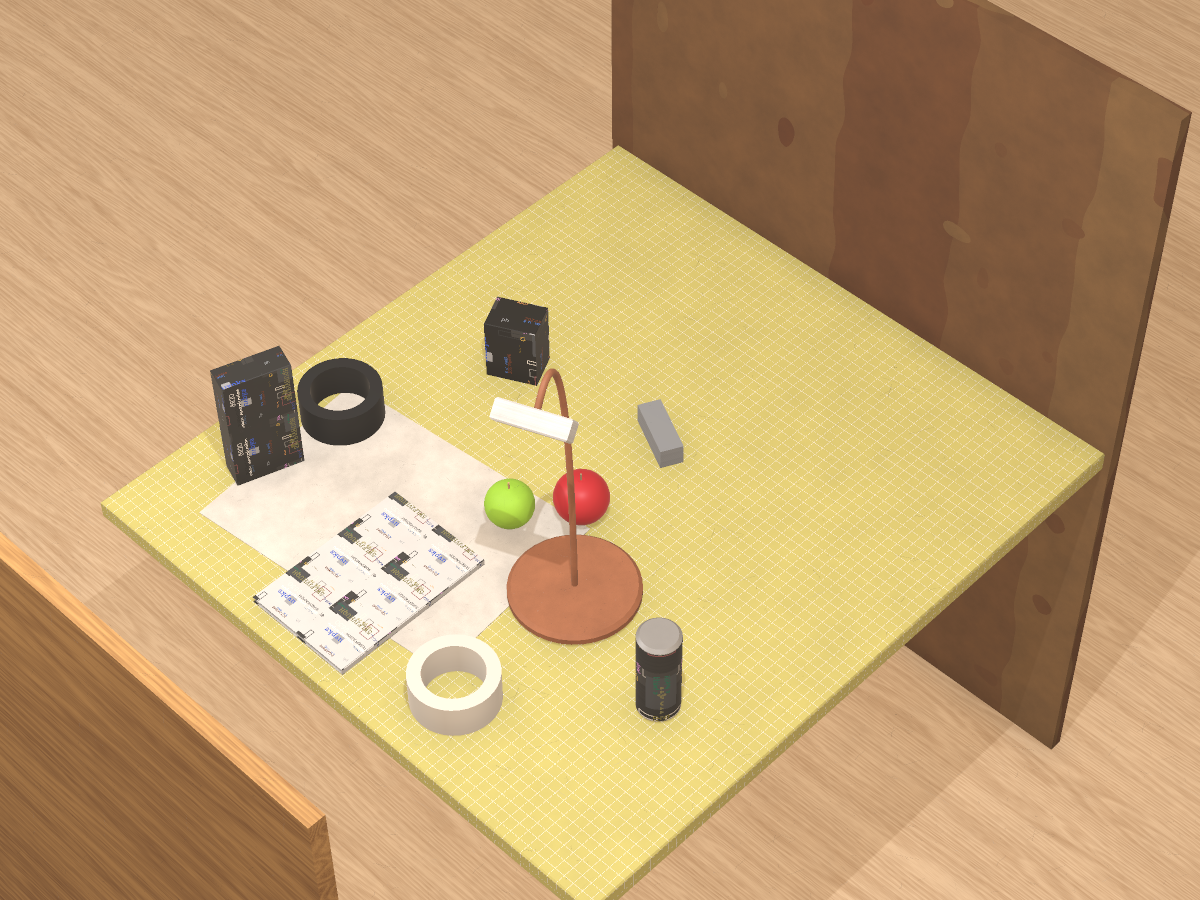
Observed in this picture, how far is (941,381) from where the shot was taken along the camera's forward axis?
3.336 m

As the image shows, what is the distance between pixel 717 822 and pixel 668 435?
67.4cm

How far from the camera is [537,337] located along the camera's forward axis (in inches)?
129.19

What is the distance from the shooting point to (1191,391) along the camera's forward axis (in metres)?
4.180

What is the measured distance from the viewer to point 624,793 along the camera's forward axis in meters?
2.910

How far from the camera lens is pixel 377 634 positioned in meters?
3.053

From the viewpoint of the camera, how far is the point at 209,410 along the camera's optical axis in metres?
4.170

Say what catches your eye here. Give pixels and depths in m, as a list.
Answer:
- book (368, 582): 3.106 m
- can (658, 669): 2.898 m

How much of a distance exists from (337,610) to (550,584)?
256 mm

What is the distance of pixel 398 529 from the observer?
316.2 centimetres

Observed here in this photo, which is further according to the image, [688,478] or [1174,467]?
[1174,467]

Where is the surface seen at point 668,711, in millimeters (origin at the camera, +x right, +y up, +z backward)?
(79, -300, -2961)

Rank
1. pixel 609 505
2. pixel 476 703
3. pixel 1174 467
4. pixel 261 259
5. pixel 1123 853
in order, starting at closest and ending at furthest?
pixel 476 703 < pixel 609 505 < pixel 1123 853 < pixel 1174 467 < pixel 261 259

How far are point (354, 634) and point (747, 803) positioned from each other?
828 mm

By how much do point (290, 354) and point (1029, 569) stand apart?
4.477 ft

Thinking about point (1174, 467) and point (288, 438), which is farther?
point (1174, 467)

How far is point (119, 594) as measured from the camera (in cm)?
391.5

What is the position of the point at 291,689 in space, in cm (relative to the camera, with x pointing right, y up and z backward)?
(-45.3, -35.2, -379.2)
